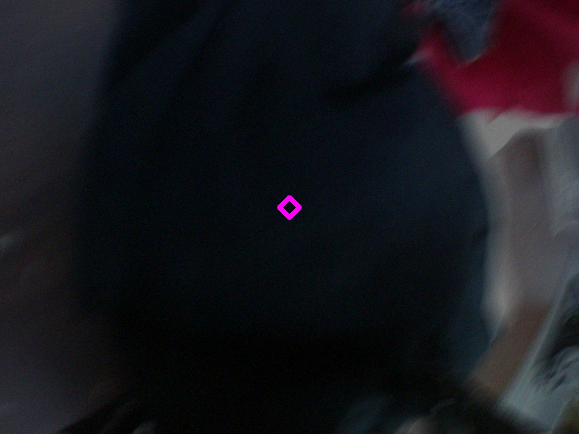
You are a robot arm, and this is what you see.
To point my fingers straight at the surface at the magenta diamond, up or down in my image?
up
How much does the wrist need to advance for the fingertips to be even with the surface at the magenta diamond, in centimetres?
approximately 4.5 centimeters
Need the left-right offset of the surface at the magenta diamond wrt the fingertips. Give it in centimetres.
0.5 centimeters left
